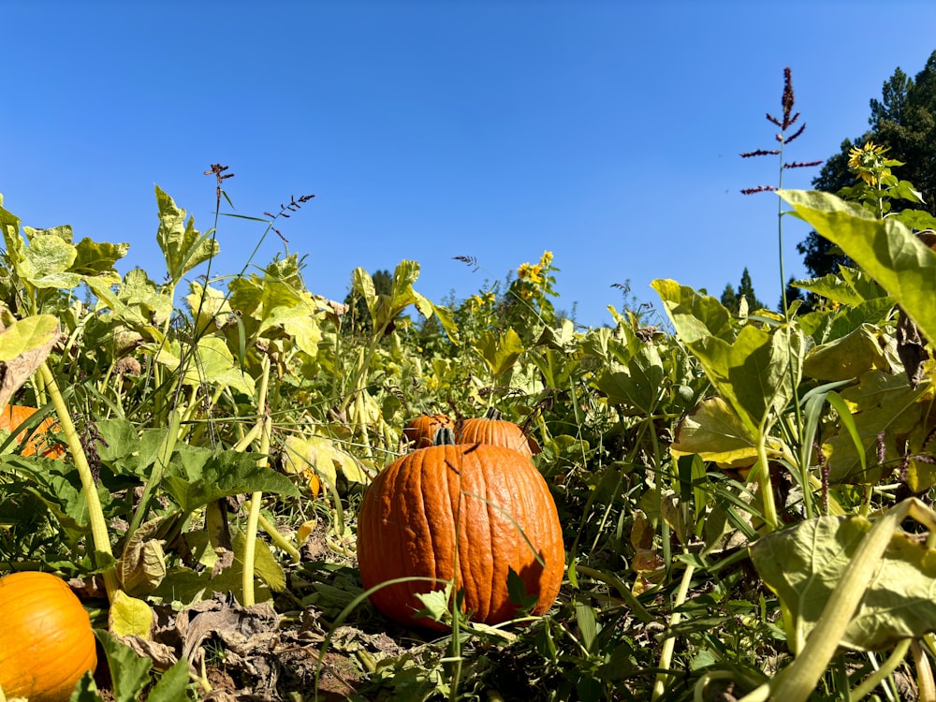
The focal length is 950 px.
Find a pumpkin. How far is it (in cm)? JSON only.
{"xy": [479, 521], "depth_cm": 146.1}
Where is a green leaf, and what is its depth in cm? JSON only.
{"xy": [738, 357], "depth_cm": 102.6}
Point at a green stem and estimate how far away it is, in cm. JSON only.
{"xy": [257, 496], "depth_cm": 148.5}
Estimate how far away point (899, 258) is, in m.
0.870
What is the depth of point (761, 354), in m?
1.018
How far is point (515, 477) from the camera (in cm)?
151.2
